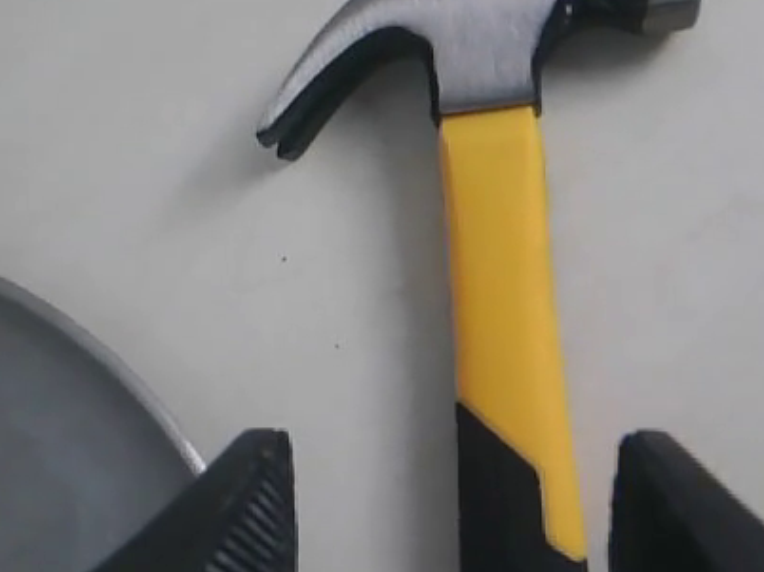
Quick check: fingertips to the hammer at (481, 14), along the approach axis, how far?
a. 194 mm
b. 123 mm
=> b
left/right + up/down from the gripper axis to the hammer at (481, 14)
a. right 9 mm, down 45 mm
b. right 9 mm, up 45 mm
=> b
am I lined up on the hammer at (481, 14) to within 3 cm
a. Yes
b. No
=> b
